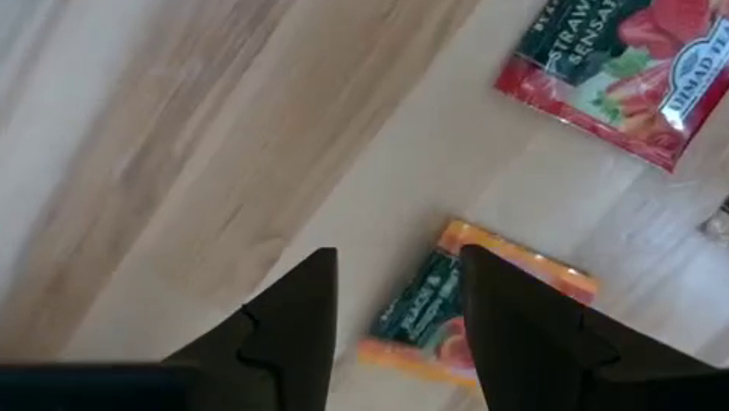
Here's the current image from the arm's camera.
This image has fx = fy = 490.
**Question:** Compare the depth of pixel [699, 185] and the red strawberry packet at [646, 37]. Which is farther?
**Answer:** Pixel [699, 185]

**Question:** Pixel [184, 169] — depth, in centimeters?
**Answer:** ~15.5 cm

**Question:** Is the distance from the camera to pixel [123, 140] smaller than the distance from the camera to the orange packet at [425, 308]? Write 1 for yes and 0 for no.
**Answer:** 1

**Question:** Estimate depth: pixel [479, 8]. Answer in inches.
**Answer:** ~5.7 in

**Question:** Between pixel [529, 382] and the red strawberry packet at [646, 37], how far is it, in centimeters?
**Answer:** ~12.6 cm

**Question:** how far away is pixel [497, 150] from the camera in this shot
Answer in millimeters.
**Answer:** ~166 mm

